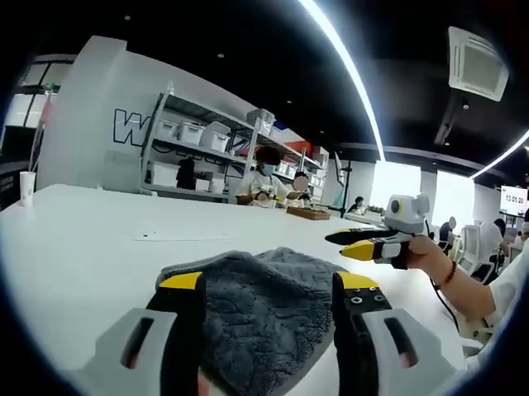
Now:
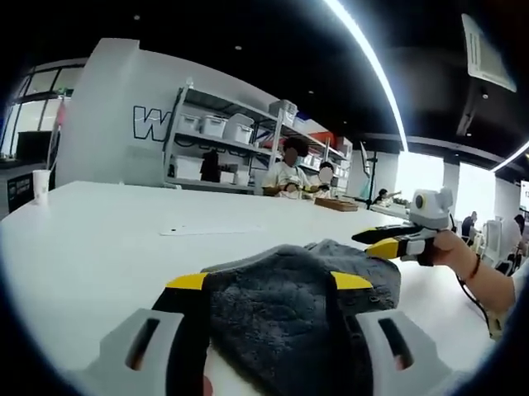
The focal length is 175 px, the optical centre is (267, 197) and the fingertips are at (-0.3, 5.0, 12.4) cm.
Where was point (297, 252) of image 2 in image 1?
[243, 257]
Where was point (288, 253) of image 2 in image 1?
[236, 258]
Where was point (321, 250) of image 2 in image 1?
[274, 257]
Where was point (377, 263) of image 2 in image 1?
[327, 270]
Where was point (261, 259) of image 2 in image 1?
[212, 262]
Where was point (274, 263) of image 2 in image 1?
[223, 266]
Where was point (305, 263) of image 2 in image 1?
[251, 267]
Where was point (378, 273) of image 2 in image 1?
[323, 279]
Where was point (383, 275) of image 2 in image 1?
[327, 281]
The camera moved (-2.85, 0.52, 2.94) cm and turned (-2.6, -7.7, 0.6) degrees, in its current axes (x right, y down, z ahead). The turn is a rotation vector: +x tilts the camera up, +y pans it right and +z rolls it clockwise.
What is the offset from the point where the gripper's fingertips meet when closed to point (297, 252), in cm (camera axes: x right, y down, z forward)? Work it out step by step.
Same point in image 1: (243, 257)
Lens distortion: small
With the camera's turn undone = (243, 257) rotated by (2.6, 7.7, -0.6) degrees = (267, 248)
Shift in x = 267 − 297 = -30 px
Pixels from centre = 267 − 267 = 0 px
Depth = (focal length × move right − pixels from centre × move ahead) / shift = (175 × (-2.85) − 0 × 2.94) / (-30) = (-498.75 − 0) / (-30) = -498.75 / (-30) = 16.6 cm
Right of the camera ≈ 2.9 cm
Down from the camera ≈ 5.5 cm
Offset = (right, down, depth) − fingertips = (2.9, 5.5, 16.6) − (-0.3, 5.0, 12.4) = (3.2, 0.5, 4.2) cm
Between the fingers? no
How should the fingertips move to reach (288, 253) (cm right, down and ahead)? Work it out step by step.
Same point in image 1: (236, 258)
Lens distortion: too large to triangulate
Estimated depth ≈ 16.8 cm
Right of the camera ≈ 2.1 cm
Down from the camera ≈ 5.6 cm
Offset = (right, down, depth) − fingertips = (2.1, 5.6, 16.8) − (-0.3, 5.0, 12.4) = (2.4, 0.6, 4.4) cm
Between the fingers? no
